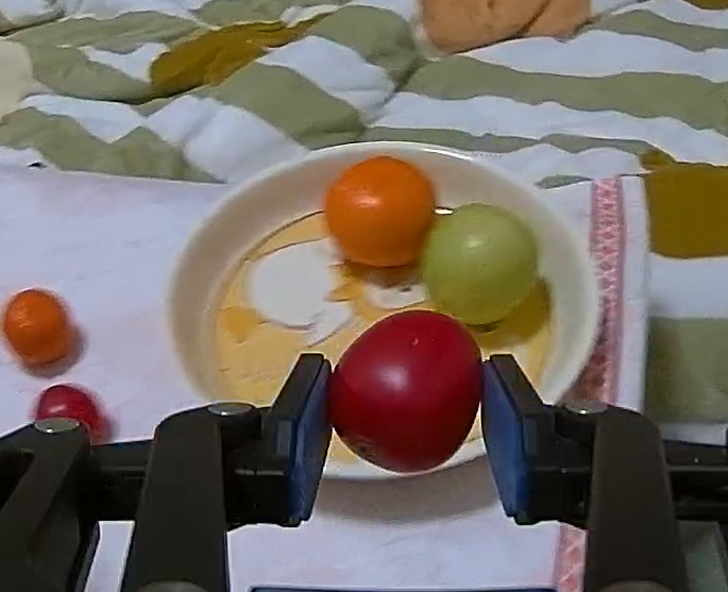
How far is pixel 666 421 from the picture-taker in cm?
51.1

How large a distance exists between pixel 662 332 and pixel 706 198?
11.5 centimetres

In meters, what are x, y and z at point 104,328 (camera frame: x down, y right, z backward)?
(0.019, -0.133, -0.394)

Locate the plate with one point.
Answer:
(200, 276)

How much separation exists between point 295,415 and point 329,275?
0.937 feet

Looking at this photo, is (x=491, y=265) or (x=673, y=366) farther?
(x=673, y=366)

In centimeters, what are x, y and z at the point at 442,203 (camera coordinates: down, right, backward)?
(-4.9, 4.2, -42.2)

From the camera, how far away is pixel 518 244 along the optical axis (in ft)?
1.133

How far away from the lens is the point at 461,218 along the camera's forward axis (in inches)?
14.10

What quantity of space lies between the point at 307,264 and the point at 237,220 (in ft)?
0.140

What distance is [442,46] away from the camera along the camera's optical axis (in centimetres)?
87.7

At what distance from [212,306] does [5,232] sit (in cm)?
16.1

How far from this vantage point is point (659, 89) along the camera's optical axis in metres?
0.785

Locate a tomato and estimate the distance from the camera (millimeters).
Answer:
(407, 390), 133 millimeters

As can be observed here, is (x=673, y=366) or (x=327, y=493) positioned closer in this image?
(x=327, y=493)

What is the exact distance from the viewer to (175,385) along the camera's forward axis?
0.368m

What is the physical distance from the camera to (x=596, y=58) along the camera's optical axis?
2.762ft

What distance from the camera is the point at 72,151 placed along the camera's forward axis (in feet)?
2.594
